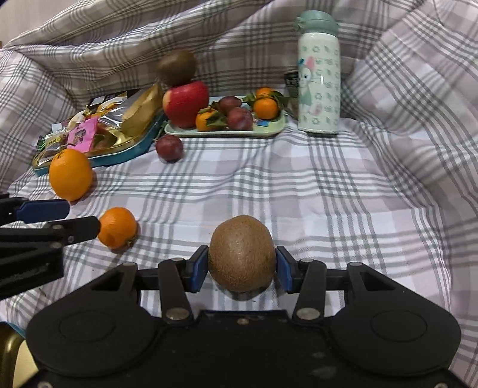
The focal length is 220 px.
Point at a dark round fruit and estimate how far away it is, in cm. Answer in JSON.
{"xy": [170, 148], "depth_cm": 27.1}
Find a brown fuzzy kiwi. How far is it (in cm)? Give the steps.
Location: (241, 263)
Edges: (208, 253), (274, 253)
Span in pixels = 274 − 208 = 66 px
Real span ≈ 3.9 cm
Depth = focal length × real span ÷ span in pixels = 220 × 3.9 ÷ 66 = 13.0 cm
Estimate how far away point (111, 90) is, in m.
0.407
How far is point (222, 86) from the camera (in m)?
0.387
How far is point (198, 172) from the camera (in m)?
0.266
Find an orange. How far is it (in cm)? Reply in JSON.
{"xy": [70, 174], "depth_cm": 21.9}
